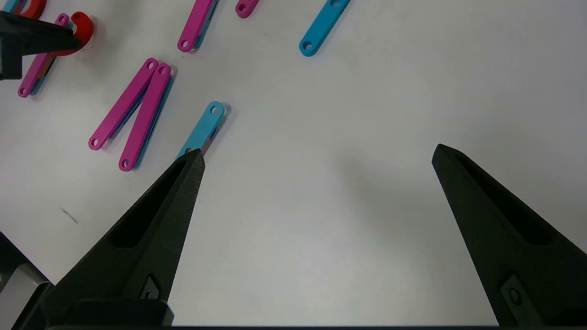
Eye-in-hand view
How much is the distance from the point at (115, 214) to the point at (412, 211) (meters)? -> 0.310
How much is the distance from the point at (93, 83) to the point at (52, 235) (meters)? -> 0.196
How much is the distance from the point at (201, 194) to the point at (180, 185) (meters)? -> 0.213
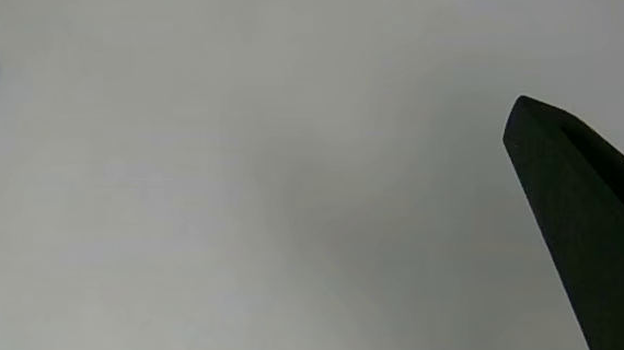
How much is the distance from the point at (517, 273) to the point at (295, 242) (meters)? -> 0.105
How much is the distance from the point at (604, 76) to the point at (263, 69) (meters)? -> 0.171
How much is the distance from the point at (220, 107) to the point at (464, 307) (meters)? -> 0.155
